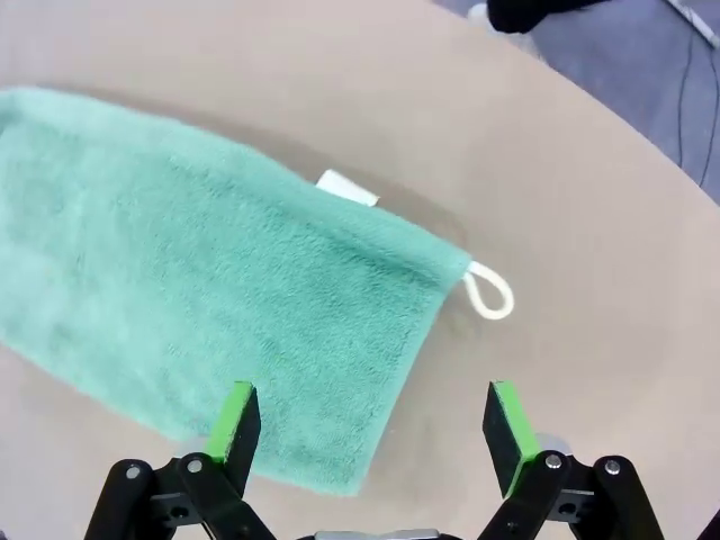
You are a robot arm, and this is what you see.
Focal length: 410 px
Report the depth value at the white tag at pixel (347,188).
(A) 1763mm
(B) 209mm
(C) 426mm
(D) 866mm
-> (B)
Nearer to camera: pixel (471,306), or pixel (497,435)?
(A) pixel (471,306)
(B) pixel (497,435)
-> (B)
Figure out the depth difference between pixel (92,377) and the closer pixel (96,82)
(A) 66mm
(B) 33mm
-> (B)
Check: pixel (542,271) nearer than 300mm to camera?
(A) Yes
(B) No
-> (A)
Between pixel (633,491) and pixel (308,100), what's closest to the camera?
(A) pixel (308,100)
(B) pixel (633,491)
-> (B)
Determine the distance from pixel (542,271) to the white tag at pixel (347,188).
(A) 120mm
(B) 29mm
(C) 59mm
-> (A)
